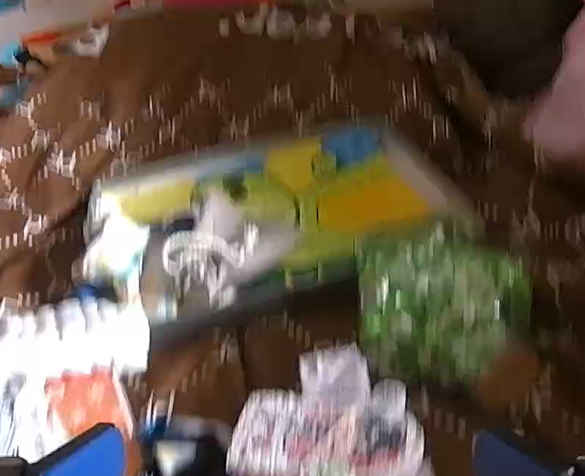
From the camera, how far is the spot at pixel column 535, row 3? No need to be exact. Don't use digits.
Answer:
sixty-seven centimetres
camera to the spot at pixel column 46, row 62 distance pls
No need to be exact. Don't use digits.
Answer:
one hundred three centimetres
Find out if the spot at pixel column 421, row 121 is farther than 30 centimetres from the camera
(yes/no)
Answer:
yes
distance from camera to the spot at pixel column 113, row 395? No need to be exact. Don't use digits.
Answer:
thirty-three centimetres
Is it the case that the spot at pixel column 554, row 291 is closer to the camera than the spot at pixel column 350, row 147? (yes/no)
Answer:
yes
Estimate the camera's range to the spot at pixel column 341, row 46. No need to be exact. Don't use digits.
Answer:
seventy-four centimetres
